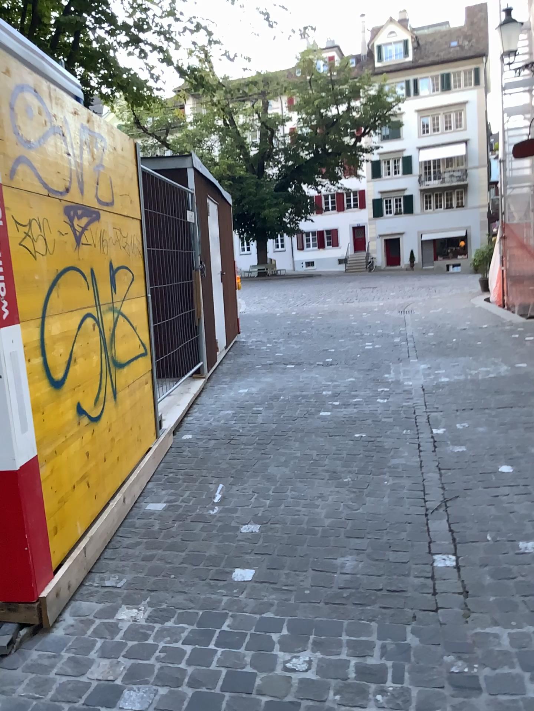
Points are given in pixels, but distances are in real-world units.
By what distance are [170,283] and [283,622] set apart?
3.16m

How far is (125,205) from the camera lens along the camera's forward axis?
352 cm

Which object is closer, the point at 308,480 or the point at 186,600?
the point at 186,600

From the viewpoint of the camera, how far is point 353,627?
212 centimetres

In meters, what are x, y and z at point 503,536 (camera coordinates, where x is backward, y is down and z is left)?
(-2.70, 0.86, -1.09)

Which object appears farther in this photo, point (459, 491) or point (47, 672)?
point (459, 491)

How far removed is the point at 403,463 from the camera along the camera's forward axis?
146 inches

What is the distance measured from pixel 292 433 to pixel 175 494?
1193 mm

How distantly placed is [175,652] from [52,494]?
0.81 meters

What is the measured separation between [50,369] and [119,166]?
60.7 inches

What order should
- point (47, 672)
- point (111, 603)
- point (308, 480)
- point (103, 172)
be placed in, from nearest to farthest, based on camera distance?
point (47, 672)
point (111, 603)
point (103, 172)
point (308, 480)

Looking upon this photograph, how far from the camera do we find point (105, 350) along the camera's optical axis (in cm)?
309

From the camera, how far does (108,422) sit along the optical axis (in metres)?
3.09

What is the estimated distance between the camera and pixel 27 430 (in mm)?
2139

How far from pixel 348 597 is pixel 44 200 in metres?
2.04

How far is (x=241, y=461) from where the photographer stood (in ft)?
12.7

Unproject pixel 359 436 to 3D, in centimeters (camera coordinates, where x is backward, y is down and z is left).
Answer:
(-421, 63, -66)

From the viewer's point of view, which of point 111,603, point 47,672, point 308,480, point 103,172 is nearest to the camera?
point 47,672

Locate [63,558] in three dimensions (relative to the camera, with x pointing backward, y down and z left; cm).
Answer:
(-240, 86, 82)

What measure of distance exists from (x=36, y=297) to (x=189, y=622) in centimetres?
136

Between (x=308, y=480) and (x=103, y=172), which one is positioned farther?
(x=308, y=480)

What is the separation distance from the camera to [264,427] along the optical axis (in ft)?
14.8

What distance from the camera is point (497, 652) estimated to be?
1909 millimetres
